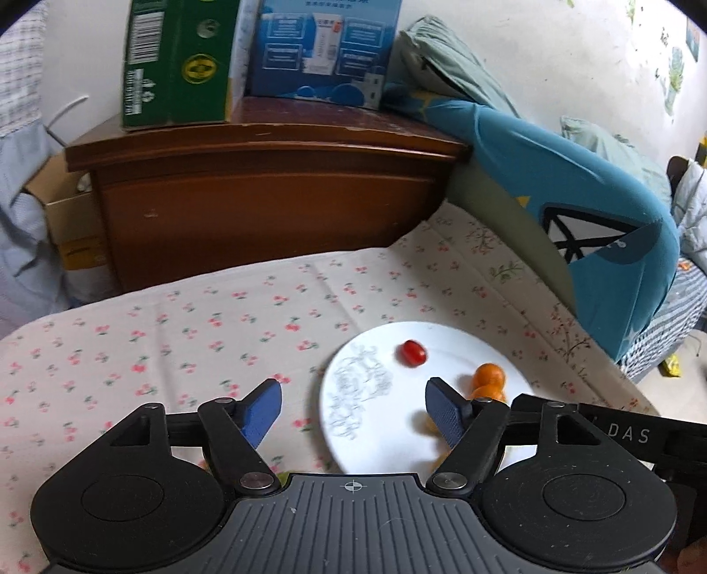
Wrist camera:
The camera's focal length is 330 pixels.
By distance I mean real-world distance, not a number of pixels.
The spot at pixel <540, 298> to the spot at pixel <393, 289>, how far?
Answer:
17.2 cm.
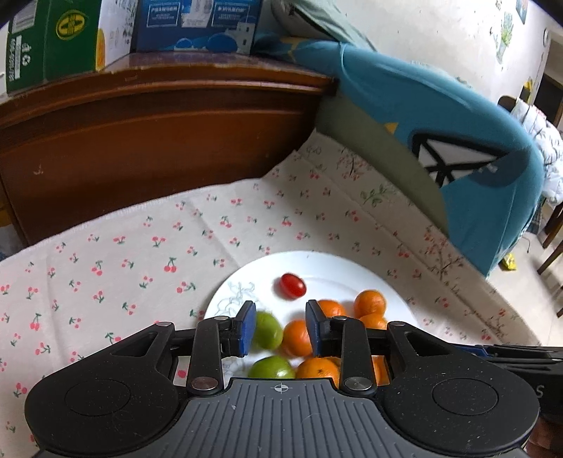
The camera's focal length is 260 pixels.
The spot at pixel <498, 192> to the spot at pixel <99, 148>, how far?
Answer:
42.1 cm.
